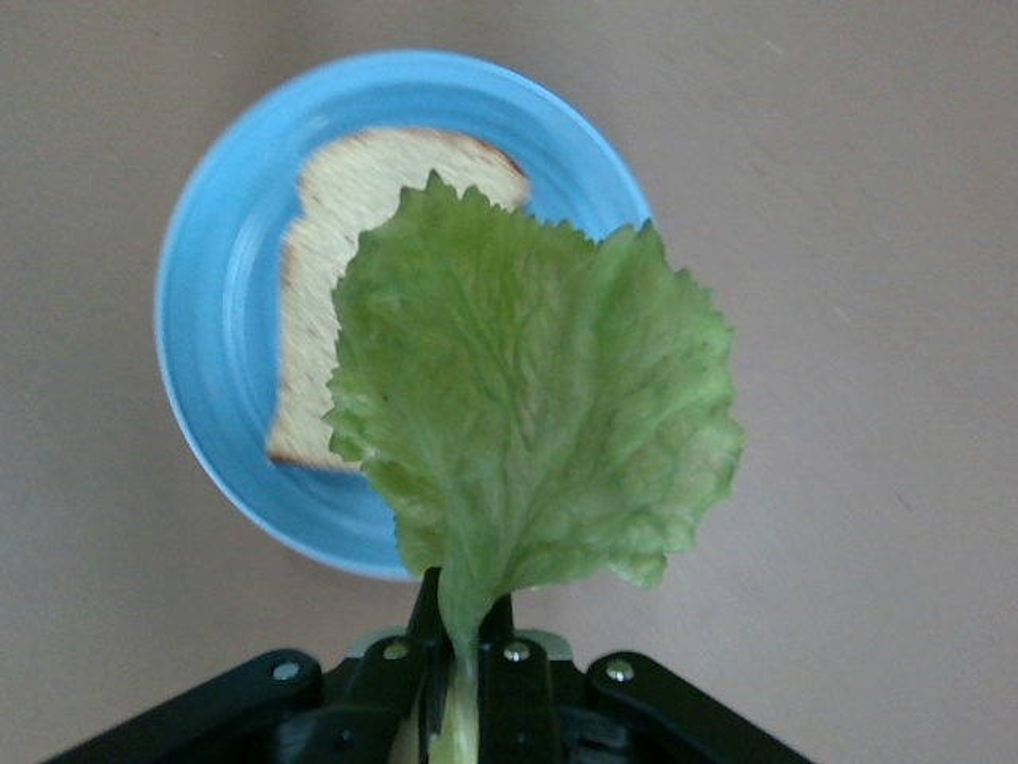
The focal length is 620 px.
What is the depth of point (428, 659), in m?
0.12
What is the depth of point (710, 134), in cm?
24.5
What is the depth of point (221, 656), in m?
0.27
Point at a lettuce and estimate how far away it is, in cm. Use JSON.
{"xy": [532, 382], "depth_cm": 13.6}
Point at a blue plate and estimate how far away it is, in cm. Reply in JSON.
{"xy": [217, 343], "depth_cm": 24.6}
